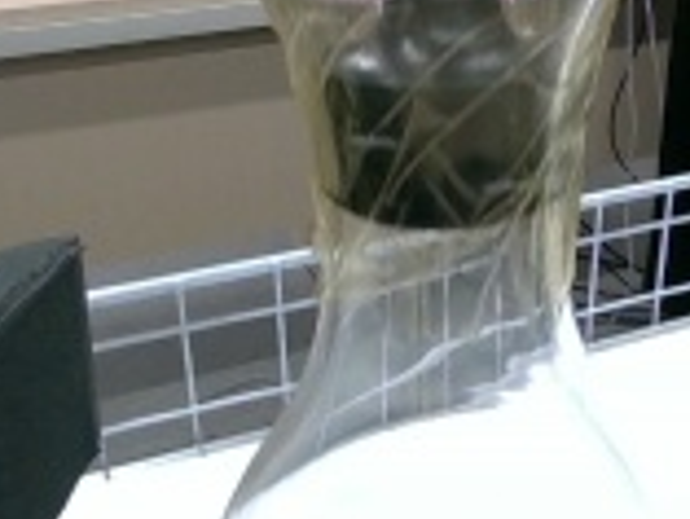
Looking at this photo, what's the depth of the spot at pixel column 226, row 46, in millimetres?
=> Estimated at 1412 millimetres.
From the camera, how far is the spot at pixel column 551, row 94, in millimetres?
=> About 122 millimetres.
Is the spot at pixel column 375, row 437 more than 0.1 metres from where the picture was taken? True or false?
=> True.
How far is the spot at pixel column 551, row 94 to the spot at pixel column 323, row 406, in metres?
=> It's about 0.061 metres.
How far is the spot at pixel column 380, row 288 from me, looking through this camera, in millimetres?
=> I'd say 137 millimetres.
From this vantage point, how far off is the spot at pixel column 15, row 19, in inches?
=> Close to 50.7 inches.
